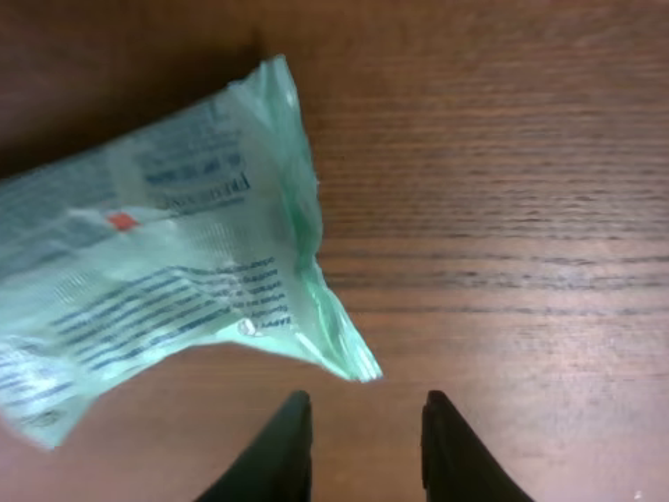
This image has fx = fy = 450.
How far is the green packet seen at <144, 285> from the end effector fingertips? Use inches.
2.3 inches.
